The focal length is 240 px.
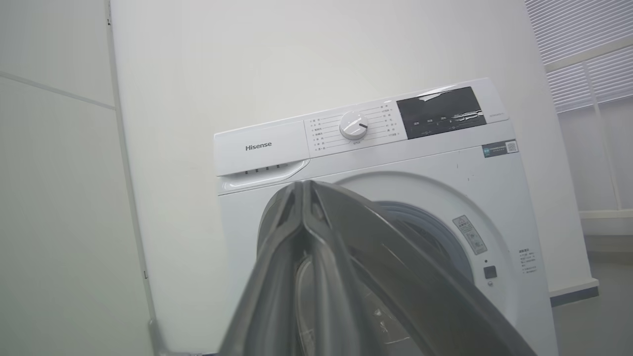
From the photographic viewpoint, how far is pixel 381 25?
1.076 metres

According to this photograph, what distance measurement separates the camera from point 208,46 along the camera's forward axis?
1.138 m

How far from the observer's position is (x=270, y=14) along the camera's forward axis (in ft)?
3.671

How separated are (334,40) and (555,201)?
1.184 meters

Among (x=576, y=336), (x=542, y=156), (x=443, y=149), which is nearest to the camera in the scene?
(x=443, y=149)

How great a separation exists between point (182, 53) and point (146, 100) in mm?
285

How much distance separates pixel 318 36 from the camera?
109.8cm

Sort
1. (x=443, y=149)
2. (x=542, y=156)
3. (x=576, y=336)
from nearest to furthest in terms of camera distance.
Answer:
(x=443, y=149) → (x=576, y=336) → (x=542, y=156)

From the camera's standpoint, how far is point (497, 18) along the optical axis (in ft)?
3.356

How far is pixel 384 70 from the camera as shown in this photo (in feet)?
3.510

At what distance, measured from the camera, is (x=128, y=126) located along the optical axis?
3.776 feet

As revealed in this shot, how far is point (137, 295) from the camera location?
1044 millimetres

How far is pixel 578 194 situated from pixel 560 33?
0.970 m

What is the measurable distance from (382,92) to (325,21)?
0.427m

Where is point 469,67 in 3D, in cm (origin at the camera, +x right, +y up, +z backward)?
(67.5, 45.5, -103.4)

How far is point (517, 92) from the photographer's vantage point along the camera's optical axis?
100.9 centimetres

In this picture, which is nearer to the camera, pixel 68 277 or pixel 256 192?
pixel 256 192

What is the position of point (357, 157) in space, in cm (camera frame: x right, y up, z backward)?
(8.5, 2.9, -48.0)

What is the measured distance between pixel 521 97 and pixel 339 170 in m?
1.041

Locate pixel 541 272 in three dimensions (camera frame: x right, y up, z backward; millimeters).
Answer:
(427, -189, -434)

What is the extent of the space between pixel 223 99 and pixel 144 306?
1.013 metres

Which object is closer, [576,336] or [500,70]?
[576,336]

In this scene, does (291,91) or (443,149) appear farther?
(291,91)
